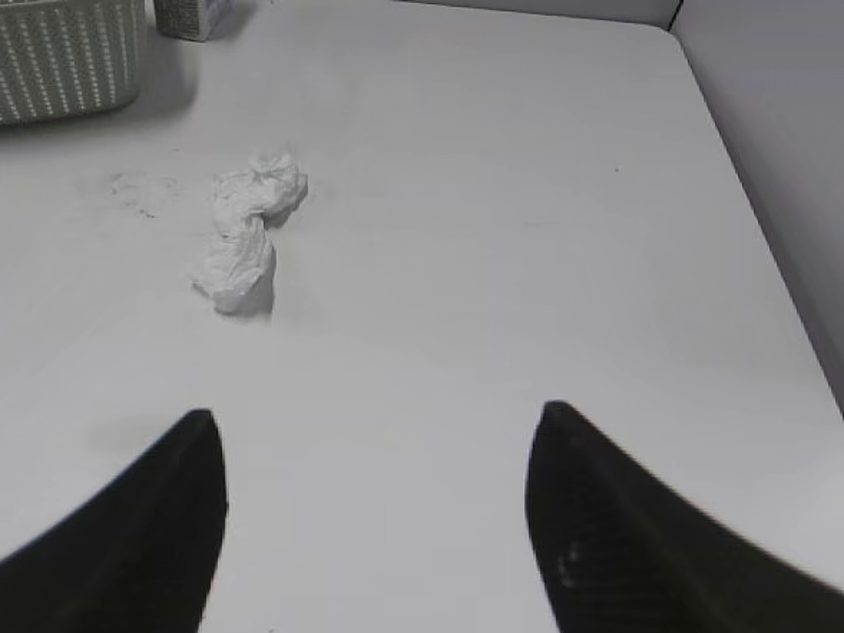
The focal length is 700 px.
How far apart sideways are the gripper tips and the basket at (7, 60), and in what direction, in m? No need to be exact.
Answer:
0.23 meters to the left
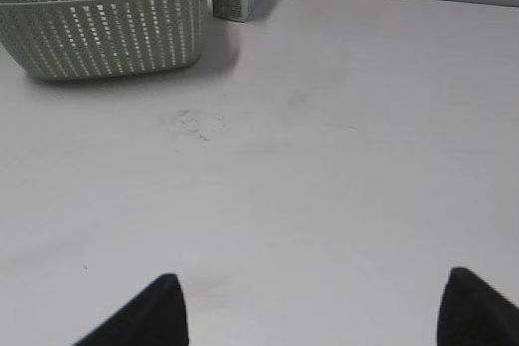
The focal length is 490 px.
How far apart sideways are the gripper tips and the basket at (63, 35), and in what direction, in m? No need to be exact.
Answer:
0.22 meters to the left
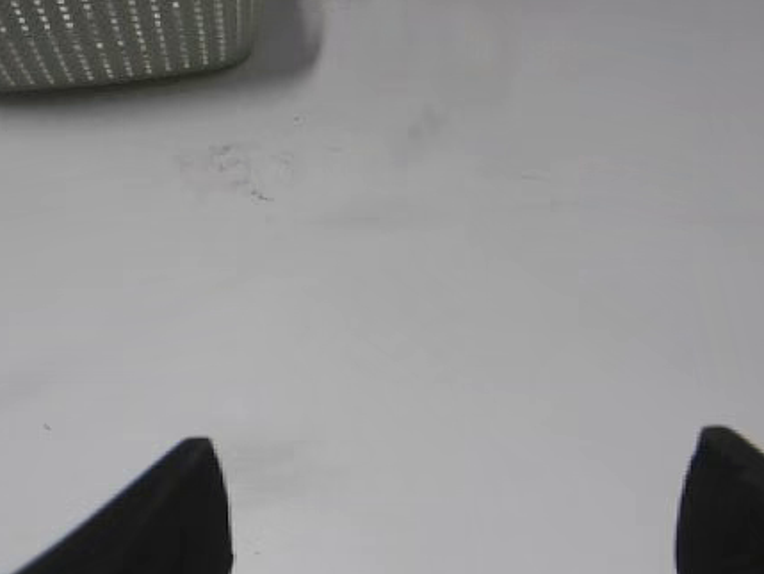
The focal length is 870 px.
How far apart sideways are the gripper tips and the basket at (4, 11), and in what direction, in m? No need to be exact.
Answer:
0.22 meters to the left
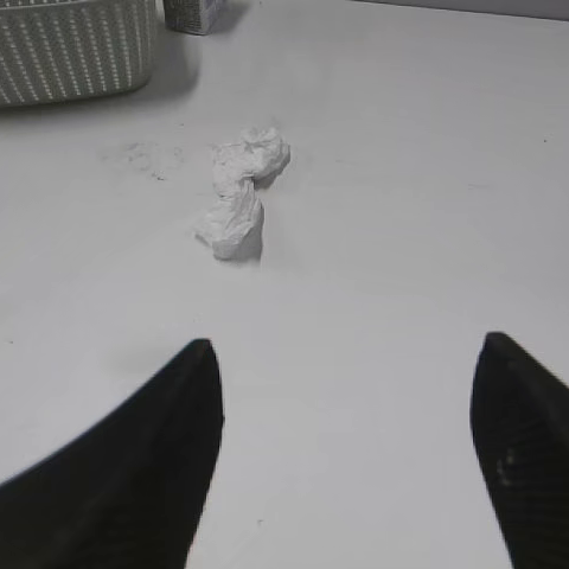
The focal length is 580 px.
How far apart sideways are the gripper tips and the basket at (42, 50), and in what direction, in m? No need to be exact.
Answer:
0.23 meters to the left
